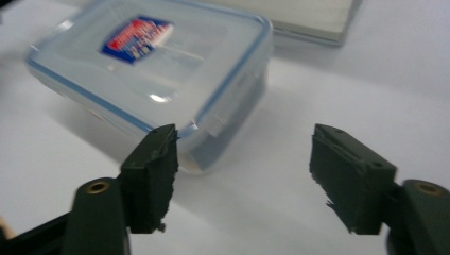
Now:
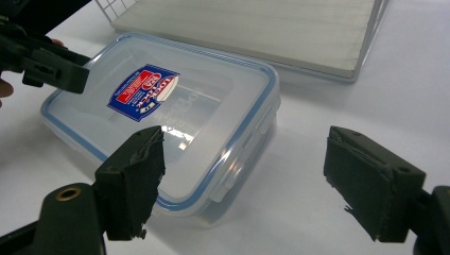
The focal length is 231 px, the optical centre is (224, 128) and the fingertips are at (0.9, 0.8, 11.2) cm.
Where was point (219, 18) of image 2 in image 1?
out of view
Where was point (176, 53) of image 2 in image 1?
[169, 4]
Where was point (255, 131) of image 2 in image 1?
[249, 73]
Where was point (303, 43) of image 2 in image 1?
[293, 8]
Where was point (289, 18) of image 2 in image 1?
out of view
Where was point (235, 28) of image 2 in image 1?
out of view
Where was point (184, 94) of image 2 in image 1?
[178, 40]
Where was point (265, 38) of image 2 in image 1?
[257, 4]
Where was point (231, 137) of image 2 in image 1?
[227, 76]
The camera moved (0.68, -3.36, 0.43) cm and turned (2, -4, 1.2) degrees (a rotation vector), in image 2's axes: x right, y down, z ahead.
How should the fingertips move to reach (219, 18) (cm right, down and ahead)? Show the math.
Match in image 1: out of view, so can't triangulate
Depth by eye ≈ 32.3 cm
Right of the camera = (x − centre x) × depth / focal length = (219 − 224) × 32.3 / 231 = -0.7 cm
Down from the camera = (y − centre y) × depth / focal length = (18 − 128) × 32.3 / 231 = -15.4 cm
Offset = (right, down, depth) − fingertips = (-0.7, -15.4, 32.3) − (0.9, 0.8, 11.2) = (-1.6, -16.2, 21.1) cm
Between the fingers? no
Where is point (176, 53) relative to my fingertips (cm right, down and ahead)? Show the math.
Match in image 1: (169, 4)
Lens distortion: small
With the camera's turn undone = (169, 4) rotated by (-2, 4, -1.2) degrees = (184, 17)
Shift in y = 17 − 53 = -36 px
Pixels from centre = 17 − 128 = -111 px
Depth = (focal length × move down − pixels from centre × move ahead) / shift = (231 × (-3.36) − (-111) × 0.43) / (-36) = (-776.16 − (-47.73)) / (-36) = -728.43 / (-36) = 20.2 cm
Right of the camera = (x − centre x) × depth / focal length = (176 − 224) × 20.2 / 231 = -4.2 cm
Down from the camera = (y − centre y) × depth / focal length = (53 − 128) × 20.2 / 231 = -6.6 cm
Offset = (right, down, depth) − fingertips = (-4.2, -6.6, 20.2) − (0.9, 0.8, 11.2) = (-5.1, -7.4, 9.0) cm
Between the fingers? no
